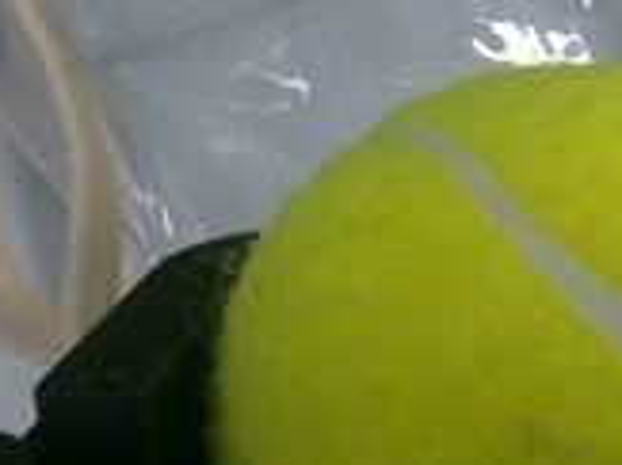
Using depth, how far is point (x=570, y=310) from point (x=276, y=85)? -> My estimate is 29.5 centimetres.
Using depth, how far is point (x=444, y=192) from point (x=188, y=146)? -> My estimate is 28.5 centimetres.
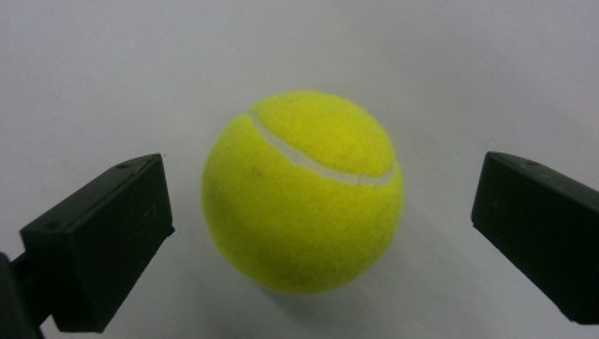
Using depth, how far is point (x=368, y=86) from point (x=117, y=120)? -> My estimate is 11.9 centimetres.
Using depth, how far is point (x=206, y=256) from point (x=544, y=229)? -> My estimate is 12.2 centimetres.
